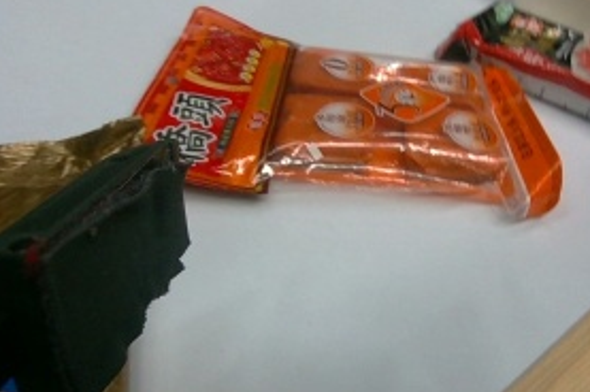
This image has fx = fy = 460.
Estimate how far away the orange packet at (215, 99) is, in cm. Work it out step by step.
Physical size ≈ 8.3 cm
Opposite edges: (150, 86), (275, 111)
Apparent size = sqrt((275 - 150)^2 + (111 - 86)^2) = 127 px
Depth = focal length * physical size / apparent size = 460 * 8.3 / 127 = 30.1 cm
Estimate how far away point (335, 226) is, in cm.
24.4
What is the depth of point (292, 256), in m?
0.225
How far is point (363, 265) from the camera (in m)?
0.228
